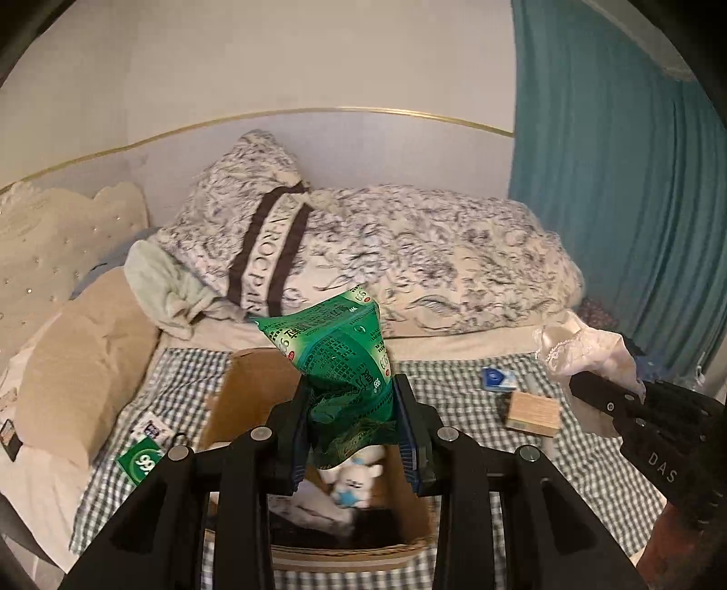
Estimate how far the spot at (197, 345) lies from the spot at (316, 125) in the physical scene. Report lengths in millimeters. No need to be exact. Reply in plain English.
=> Roughly 1023 millimeters in a straight line.
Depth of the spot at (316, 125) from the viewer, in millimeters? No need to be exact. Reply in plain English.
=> It's 1036 millimeters away.
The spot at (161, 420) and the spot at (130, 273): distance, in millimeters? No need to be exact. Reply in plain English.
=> Roughly 415 millimeters.
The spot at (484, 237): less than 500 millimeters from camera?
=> no
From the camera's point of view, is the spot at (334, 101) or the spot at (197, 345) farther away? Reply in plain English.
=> That would be the spot at (334, 101).
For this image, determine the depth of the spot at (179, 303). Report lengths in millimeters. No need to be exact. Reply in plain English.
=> The depth is 593 millimeters.
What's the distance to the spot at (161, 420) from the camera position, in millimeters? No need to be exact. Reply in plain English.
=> Close to 404 millimeters.
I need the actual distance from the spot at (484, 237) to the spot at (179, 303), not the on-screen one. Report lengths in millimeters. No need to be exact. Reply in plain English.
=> It's about 880 millimeters.
